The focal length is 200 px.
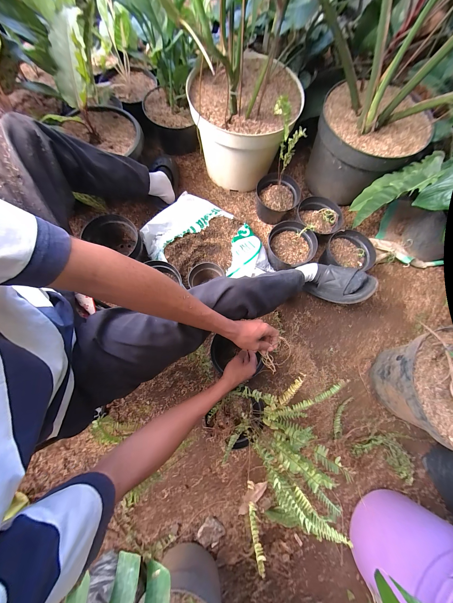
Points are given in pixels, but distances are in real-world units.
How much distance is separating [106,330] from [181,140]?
0.875 meters

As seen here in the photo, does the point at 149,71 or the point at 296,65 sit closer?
the point at 296,65

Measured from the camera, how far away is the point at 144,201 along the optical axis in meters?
0.808

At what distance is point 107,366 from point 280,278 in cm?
44.9

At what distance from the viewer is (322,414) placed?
0.684 m

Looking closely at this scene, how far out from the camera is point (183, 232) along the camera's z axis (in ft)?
2.492

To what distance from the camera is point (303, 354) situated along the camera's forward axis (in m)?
0.739

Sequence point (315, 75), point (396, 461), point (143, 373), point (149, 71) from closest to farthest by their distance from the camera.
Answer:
point (143, 373) < point (396, 461) < point (315, 75) < point (149, 71)

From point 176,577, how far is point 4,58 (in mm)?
1404

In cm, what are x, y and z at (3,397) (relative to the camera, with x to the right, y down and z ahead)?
(-22.1, 9.6, 19.7)

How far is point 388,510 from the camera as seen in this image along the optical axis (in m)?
0.561

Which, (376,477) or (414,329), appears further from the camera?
(414,329)

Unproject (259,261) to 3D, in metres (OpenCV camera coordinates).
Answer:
(0.123, -0.150, 0.743)

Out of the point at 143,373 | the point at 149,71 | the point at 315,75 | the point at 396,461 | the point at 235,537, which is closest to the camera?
the point at 143,373

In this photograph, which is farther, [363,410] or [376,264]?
[376,264]

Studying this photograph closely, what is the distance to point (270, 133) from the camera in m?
0.632

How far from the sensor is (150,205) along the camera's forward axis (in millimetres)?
854

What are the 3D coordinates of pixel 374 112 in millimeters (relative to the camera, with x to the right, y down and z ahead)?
(441, -565, 594)

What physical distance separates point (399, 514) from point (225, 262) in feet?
2.971

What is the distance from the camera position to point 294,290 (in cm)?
59.5

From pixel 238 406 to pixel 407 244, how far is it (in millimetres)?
934

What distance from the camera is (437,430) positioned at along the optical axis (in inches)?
19.36

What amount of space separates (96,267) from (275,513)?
82.4 cm
